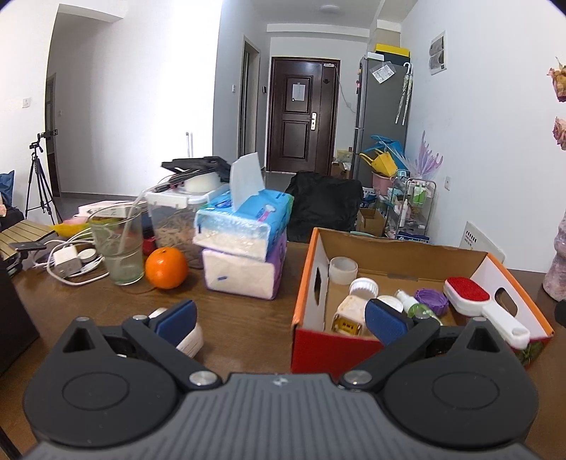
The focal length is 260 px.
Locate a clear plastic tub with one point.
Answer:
(170, 216)

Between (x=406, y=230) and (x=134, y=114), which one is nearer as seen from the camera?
(x=406, y=230)

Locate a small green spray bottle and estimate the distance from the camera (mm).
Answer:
[416, 306], 299 mm

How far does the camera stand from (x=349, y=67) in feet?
11.772

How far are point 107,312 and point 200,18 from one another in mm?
2805

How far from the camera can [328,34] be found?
3.338 metres

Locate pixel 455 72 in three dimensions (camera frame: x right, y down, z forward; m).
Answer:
(1.175, -1.107, 1.240)

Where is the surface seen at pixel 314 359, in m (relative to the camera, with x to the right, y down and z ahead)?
(0.030, 0.112, 0.222)

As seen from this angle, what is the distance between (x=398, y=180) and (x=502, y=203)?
1023 millimetres

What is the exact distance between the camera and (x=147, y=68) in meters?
2.122

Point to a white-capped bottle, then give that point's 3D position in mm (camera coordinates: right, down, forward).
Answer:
(354, 304), at (85, 81, 295)

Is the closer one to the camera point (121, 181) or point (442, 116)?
point (442, 116)

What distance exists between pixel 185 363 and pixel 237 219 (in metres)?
0.249

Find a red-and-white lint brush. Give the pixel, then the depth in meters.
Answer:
[476,303], 0.257 meters

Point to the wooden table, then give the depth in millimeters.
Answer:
(244, 315), 318 millimeters

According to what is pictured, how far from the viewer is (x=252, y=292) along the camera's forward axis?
0.347 m

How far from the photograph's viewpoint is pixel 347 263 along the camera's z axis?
40.6cm

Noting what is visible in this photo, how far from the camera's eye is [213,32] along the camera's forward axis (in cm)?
192.1

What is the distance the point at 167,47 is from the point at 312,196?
2.207 meters

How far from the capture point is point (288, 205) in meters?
0.387

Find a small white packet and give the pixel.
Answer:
(191, 340)

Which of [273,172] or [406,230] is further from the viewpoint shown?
[273,172]

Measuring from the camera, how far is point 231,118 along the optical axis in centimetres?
279.9
